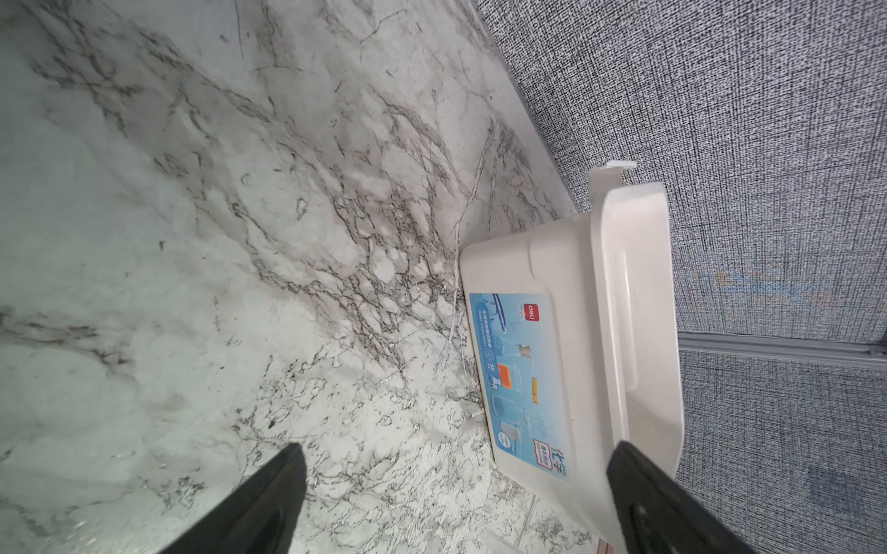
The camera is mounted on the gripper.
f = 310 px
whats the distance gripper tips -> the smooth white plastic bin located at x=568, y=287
19.2 centimeters
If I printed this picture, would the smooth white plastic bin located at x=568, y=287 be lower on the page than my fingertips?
no
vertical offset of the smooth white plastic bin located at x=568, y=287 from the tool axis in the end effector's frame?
down 2.9 centimeters
